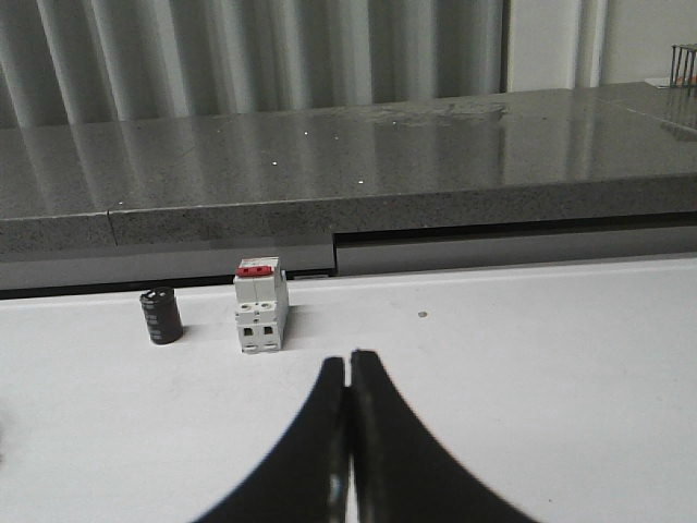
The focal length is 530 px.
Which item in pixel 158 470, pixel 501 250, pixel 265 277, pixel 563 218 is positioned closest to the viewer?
pixel 158 470

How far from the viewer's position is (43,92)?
103.7cm

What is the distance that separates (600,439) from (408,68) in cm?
79.6

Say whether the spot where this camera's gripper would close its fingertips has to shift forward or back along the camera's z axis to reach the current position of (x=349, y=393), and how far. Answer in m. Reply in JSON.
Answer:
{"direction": "back", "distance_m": 0.022}

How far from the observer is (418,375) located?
42.6cm

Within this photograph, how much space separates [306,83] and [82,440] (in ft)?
2.52

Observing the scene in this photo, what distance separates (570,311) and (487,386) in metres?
0.14

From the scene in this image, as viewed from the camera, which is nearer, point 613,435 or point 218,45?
point 613,435

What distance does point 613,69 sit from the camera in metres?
1.03

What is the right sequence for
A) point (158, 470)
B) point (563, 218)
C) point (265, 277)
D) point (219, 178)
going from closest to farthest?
point (158, 470)
point (265, 277)
point (563, 218)
point (219, 178)

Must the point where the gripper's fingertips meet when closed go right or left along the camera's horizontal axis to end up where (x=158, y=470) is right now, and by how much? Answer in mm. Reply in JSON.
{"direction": "left", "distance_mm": 126}

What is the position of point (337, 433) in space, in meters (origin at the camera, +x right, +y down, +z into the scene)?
(-0.001, 0.028, 0.082)

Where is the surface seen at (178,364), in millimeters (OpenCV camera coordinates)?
(-145, 100, 467)

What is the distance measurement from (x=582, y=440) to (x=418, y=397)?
11.2 cm

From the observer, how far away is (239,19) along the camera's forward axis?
0.96 metres

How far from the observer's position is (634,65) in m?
1.03

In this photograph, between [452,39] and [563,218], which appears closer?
[563,218]

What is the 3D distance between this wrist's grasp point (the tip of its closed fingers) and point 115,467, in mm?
313

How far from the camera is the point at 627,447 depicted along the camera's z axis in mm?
344

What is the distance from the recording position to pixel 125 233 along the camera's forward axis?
55.9 centimetres

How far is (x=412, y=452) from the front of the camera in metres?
0.08

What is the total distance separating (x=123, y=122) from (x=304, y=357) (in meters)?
0.76

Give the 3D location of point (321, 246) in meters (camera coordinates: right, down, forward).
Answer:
(-0.025, -0.002, 0.588)

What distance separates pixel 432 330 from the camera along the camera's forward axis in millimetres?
484

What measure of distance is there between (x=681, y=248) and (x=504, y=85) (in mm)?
546

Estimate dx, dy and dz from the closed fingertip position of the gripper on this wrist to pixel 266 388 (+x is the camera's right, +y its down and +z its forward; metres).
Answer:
(-0.066, 0.079, 0.311)

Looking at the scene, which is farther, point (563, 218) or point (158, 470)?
point (563, 218)
